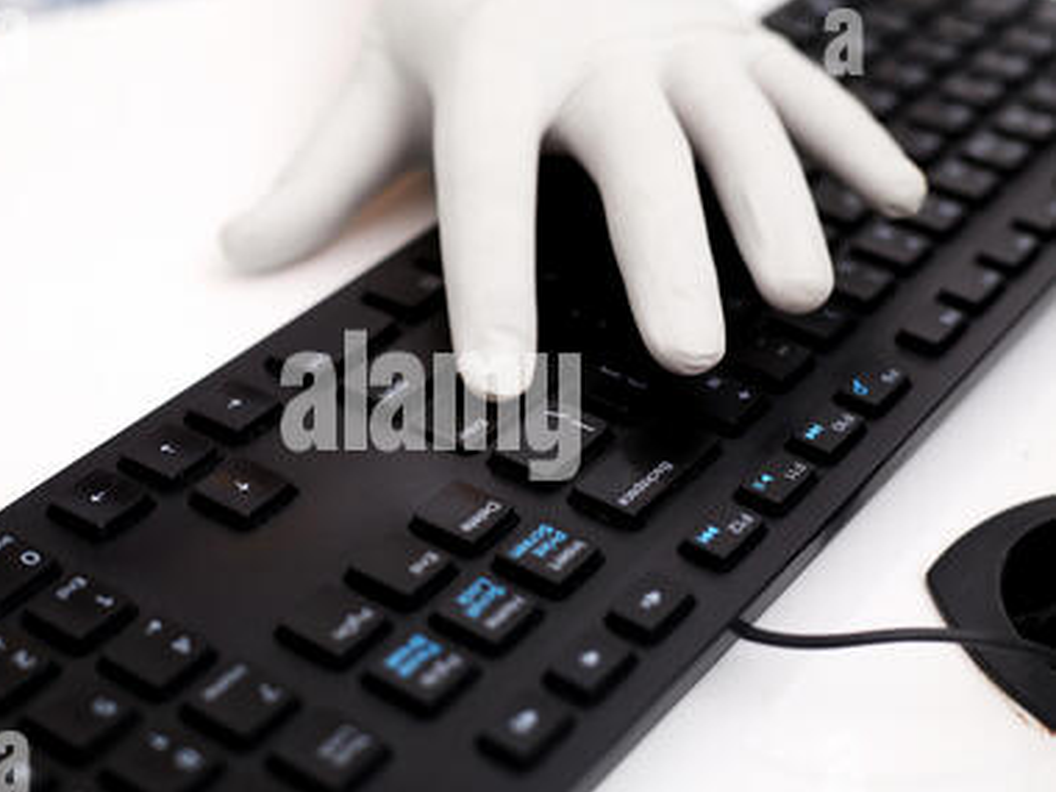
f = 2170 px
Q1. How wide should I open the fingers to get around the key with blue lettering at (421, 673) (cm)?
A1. 1.5 cm

